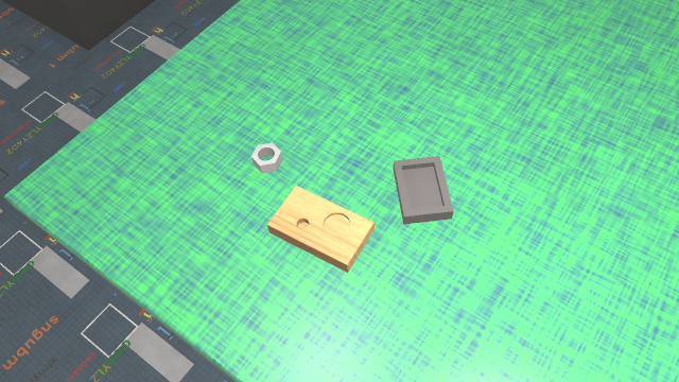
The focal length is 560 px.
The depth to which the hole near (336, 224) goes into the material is 0.004 m.
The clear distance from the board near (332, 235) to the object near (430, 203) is 0.034 m.
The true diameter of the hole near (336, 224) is 0.030 m.
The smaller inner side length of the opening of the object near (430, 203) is 0.039 m.
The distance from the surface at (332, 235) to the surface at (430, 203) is 0.120 m.
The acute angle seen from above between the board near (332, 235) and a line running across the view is 30°.
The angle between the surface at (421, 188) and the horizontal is 0°.
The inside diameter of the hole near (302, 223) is 0.014 m.
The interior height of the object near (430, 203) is 0.008 m.
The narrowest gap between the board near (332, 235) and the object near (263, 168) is 0.044 m.
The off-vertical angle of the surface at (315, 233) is 90°.
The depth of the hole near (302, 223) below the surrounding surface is 0.009 m.
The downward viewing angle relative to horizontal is 56°.
